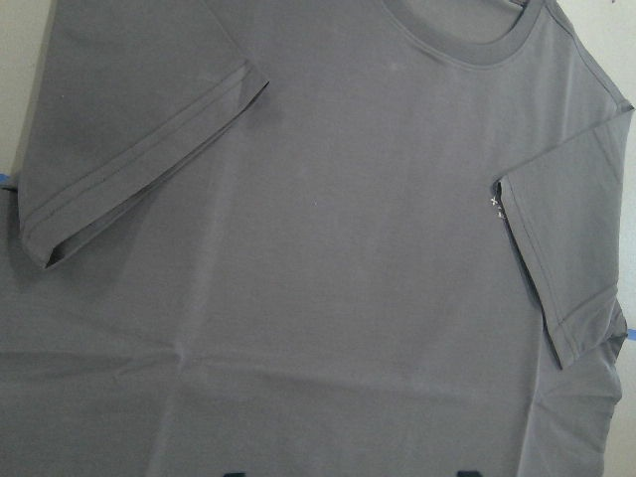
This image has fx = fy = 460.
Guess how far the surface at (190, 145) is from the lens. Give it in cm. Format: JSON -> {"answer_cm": 27.6}
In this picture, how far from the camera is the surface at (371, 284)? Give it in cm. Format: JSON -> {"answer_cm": 32.4}
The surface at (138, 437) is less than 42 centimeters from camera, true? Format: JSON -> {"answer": true}
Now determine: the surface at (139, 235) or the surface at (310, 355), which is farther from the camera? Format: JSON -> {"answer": "surface at (310, 355)"}
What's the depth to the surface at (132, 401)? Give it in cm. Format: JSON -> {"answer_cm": 25.5}
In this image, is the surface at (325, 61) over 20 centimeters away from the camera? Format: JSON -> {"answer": true}
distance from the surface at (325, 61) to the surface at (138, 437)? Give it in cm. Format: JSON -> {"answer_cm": 26.4}
